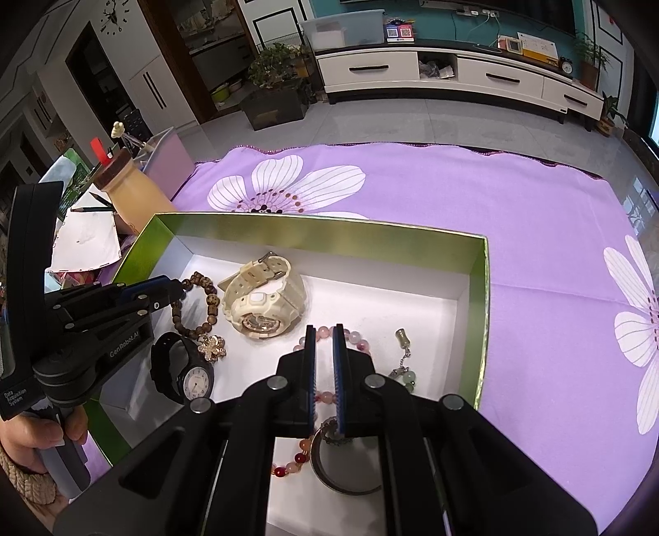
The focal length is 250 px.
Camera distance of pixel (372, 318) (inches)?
In camera coordinates, pixel (372, 318) has a depth of 7.0 inches.
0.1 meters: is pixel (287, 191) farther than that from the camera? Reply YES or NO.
YES
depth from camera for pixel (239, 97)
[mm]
In this image, the depth of pixel (239, 97) is roughly 2285 millimeters.
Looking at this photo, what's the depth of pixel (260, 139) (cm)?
The range from the camera to pixel (260, 139) is 138.8 centimeters.
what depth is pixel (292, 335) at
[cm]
From the viewpoint of this photo, pixel (292, 335) is 18.5 centimeters away.
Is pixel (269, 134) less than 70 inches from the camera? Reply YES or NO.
YES
